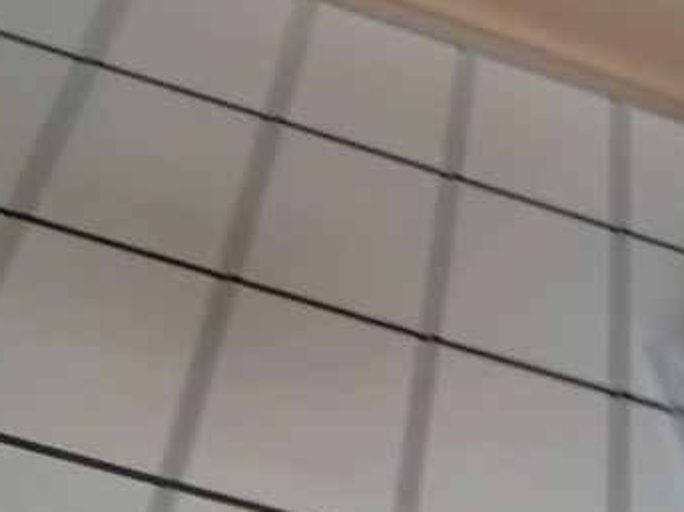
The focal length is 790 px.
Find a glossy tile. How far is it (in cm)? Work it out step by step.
Location: (342, 236)
Endpoints: (264, 203), (429, 251)
Size in the image = √((429 − 264)² + (251 − 203)²) = 172 px
Physical size ≈ 8.6 cm
Depth = focal length × physical size ÷ size in the image = 790 × 8.6 ÷ 172 = 39.5 cm
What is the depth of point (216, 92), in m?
0.414
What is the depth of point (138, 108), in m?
0.398
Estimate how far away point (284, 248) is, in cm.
38.0
